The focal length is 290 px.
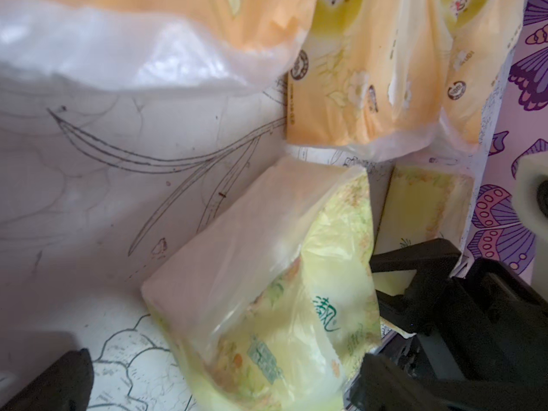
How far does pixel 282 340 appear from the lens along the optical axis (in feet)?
0.339

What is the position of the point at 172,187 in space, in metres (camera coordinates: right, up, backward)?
(-0.038, 0.006, -0.103)

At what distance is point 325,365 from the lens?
0.371 ft

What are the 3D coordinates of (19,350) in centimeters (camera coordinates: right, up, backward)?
(-7.5, -4.0, -7.5)

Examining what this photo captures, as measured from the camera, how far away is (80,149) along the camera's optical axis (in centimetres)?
7.7

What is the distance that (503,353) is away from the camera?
0.178 metres

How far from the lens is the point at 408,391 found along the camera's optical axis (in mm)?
82

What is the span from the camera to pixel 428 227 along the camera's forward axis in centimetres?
24.0

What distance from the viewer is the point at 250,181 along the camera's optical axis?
135 mm

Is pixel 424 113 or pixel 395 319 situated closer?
pixel 424 113

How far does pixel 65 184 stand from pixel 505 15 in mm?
263

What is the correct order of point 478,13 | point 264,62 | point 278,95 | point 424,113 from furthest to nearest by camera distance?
1. point 478,13
2. point 424,113
3. point 278,95
4. point 264,62

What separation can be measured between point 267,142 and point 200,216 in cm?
4.8

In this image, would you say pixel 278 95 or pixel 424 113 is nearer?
pixel 278 95

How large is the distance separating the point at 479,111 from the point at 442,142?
0.035 meters

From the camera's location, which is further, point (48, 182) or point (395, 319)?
point (395, 319)

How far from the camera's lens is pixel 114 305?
9.5cm

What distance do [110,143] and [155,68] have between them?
0.139 ft

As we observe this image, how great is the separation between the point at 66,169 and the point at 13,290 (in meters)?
0.035

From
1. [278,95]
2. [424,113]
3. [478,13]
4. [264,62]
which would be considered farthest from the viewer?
[478,13]

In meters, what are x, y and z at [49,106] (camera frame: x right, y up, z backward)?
(-0.061, 0.025, -0.070)

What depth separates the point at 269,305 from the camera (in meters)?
0.104

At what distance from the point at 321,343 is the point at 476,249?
25.04 inches
